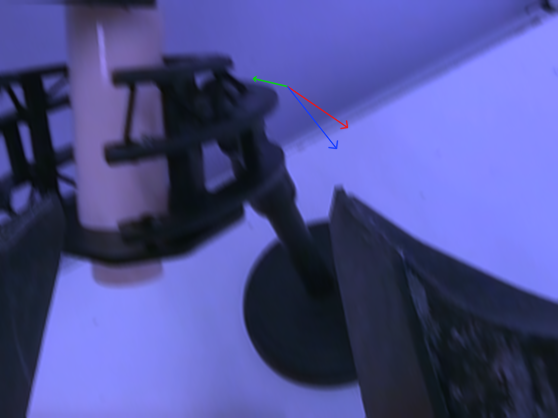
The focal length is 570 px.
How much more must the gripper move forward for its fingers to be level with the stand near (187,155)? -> approximately 2.2 cm
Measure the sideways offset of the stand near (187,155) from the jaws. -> left: 0.3 cm
